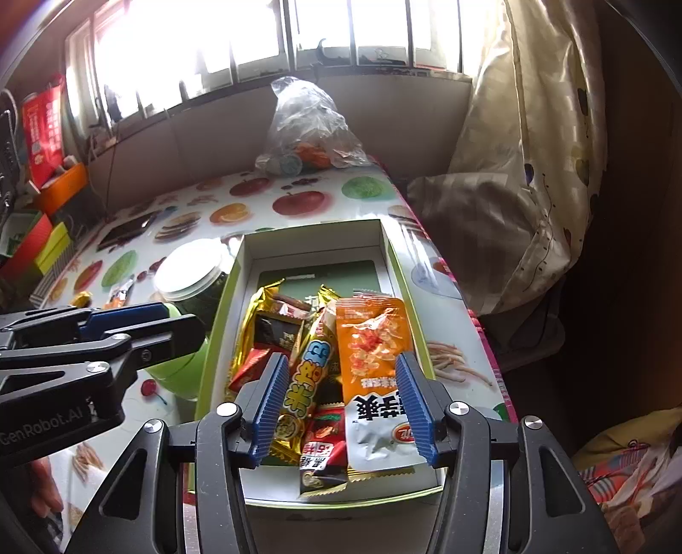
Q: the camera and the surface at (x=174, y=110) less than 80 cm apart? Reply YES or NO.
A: YES
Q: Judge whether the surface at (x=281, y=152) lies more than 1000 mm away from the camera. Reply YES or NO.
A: NO
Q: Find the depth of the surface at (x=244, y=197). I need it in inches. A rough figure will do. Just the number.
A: 17
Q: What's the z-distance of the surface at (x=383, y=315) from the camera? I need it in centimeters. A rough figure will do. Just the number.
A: 19
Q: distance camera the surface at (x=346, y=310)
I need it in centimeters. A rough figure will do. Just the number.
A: 19
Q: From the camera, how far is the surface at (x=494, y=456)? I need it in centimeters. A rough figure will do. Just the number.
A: 6
